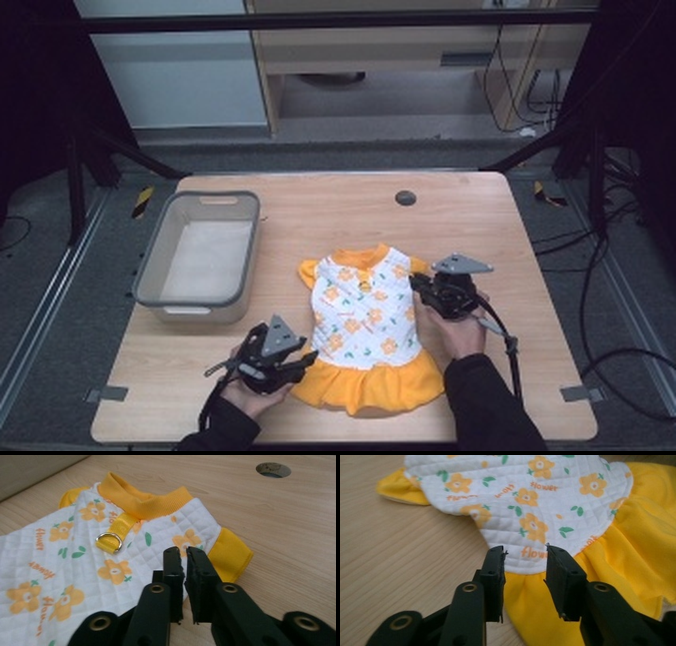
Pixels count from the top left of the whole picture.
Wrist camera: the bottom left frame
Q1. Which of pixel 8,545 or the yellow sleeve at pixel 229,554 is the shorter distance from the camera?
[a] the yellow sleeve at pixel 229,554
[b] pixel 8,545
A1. a

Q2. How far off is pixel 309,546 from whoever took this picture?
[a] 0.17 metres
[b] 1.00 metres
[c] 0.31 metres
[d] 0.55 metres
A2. a

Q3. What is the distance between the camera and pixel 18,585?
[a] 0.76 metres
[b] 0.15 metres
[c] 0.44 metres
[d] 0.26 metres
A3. b

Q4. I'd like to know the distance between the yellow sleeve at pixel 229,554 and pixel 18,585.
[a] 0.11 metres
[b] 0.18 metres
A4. b

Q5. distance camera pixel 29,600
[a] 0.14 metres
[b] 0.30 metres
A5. a

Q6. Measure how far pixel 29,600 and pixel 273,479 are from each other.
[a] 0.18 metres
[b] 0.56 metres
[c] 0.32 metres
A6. c

